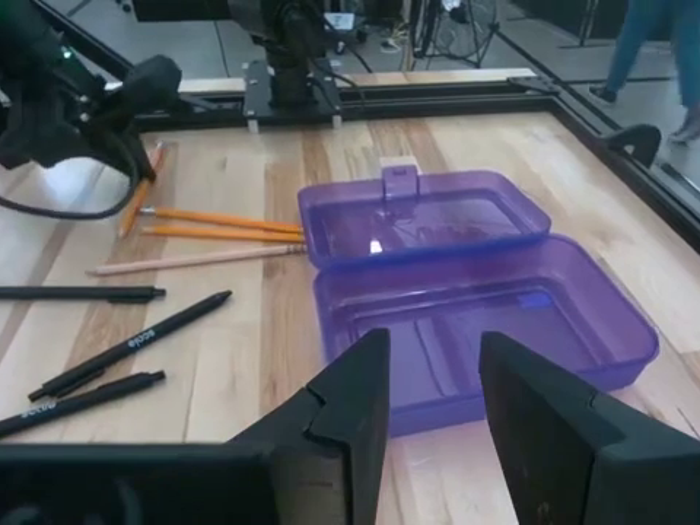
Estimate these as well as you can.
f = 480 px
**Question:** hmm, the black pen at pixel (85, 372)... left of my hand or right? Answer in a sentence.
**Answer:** From the hand's current position, the black pen at pixel (85, 372) is to the left.

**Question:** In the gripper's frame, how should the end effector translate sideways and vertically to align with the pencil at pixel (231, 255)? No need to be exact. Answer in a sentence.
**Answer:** To line the gripper up with the pencil at pixel (231, 255) in its own frame, it should move 16 centimeters to the left and 8 centimeters down.

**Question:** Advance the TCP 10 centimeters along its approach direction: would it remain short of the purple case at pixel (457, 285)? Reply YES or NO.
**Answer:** YES

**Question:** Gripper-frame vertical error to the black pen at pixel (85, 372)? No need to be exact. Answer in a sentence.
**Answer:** The TCP, moving up or down in gripper coordinates to center on the black pen at pixel (85, 372), needs to go 12 centimeters down.

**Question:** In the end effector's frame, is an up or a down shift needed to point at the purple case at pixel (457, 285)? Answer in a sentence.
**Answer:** In the tool frame, pointing straight at the purple case at pixel (457, 285) requires the gripper to move down.

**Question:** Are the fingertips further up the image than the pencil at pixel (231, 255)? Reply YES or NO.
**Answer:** NO.

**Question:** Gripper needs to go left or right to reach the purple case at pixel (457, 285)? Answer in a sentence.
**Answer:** For alignment with the purple case at pixel (457, 285), the direction of travel is right.

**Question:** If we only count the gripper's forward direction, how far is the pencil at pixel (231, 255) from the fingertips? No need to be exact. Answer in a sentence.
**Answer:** The axial distance from the jaws to the pencil at pixel (231, 255) is 30 centimeters.

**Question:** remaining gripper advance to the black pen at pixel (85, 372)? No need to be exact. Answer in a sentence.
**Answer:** The forward offset of the black pen at pixel (85, 372) from the gripper's fingertips along the approach axis is 18 centimeters.

